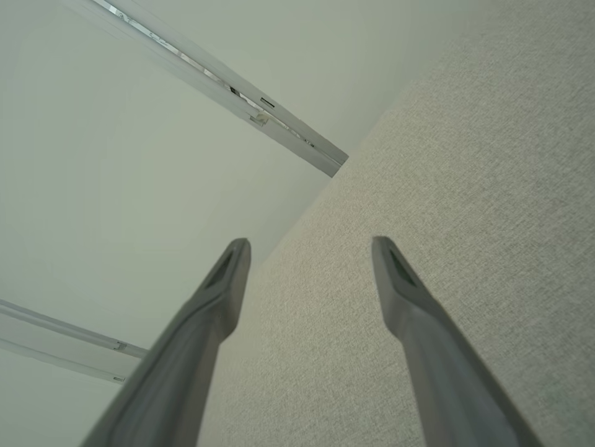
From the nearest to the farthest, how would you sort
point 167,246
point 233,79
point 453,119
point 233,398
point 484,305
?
1. point 484,305
2. point 453,119
3. point 233,398
4. point 233,79
5. point 167,246

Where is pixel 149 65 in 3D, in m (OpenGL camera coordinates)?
(-0.289, 0.309, -0.589)

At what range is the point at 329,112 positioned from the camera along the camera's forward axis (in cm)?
68.9

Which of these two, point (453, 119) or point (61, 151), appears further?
point (61, 151)

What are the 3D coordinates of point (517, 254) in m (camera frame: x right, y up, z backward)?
(0.132, -0.018, -0.181)

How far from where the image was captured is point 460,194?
0.235 m

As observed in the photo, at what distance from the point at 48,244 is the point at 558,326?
1.009 m

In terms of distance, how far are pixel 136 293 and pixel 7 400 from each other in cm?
58.2

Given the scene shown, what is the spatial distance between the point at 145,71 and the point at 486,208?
0.645 m

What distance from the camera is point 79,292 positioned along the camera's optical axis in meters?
0.885

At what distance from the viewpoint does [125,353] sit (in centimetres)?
103.1

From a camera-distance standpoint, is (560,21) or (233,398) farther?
(233,398)

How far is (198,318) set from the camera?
0.077 meters

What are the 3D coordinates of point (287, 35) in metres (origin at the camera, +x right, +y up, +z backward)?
(-0.019, 0.369, -0.594)

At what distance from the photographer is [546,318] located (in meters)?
0.155

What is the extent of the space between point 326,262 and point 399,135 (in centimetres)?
17.1

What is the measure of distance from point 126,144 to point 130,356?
0.748m

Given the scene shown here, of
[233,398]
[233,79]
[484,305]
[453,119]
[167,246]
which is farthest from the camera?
[167,246]

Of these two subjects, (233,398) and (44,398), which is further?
(44,398)

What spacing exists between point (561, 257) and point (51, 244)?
1.006 m

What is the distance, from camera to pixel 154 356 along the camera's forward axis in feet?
0.219

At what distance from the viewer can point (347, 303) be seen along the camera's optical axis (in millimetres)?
283

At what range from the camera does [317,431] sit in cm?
24.6
